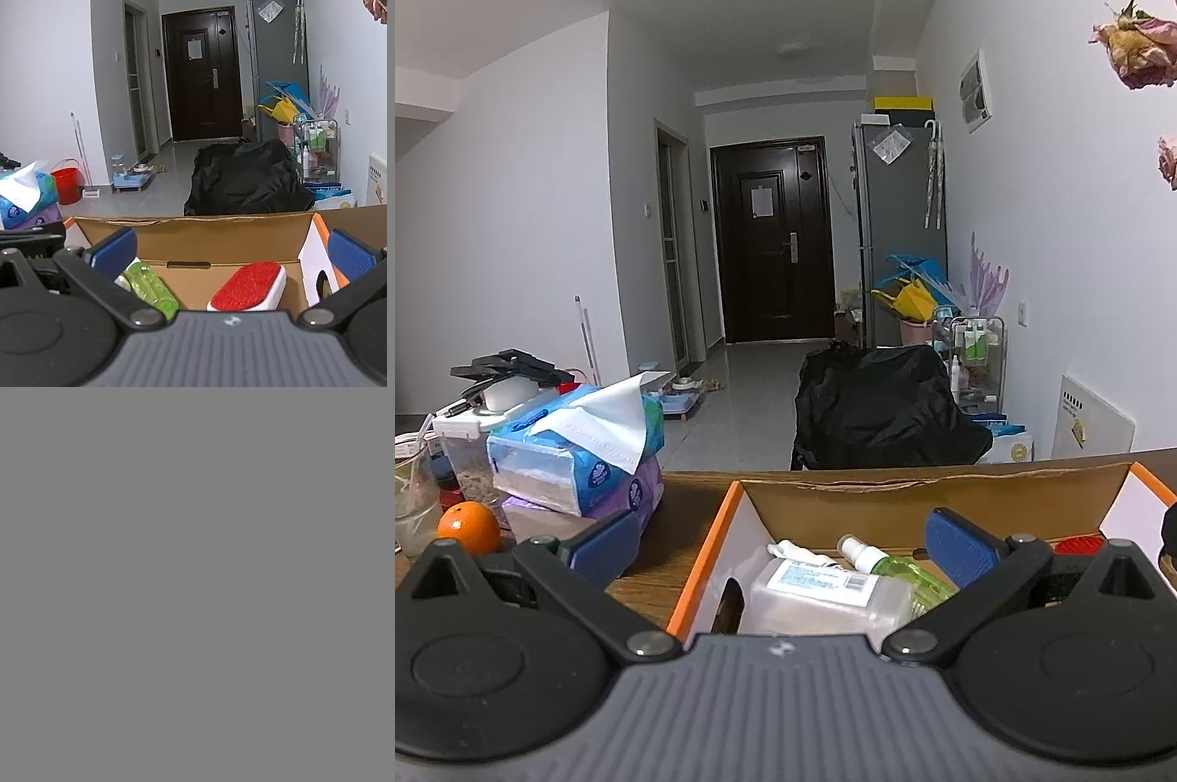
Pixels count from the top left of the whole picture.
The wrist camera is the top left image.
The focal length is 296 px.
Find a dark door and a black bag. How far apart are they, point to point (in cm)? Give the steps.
Dark door: pixel (203, 74), depth: about 448.4 cm
Black bag: pixel (248, 178), depth: about 146.1 cm
Difference across the image: about 155.7 cm
Depth difference = 448.4 - 146.1 = 302.3 cm
Total distance = sqrt(difference across the image^2 + depth difference^2) = sqrt(155.7^2 + 302.3^2) = 340.0 cm
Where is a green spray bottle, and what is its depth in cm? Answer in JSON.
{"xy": [150, 287], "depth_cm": 28.4}
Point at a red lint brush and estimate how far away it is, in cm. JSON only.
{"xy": [248, 287], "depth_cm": 25.0}
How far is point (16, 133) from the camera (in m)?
2.542
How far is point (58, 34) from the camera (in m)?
2.282
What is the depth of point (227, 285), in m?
0.263
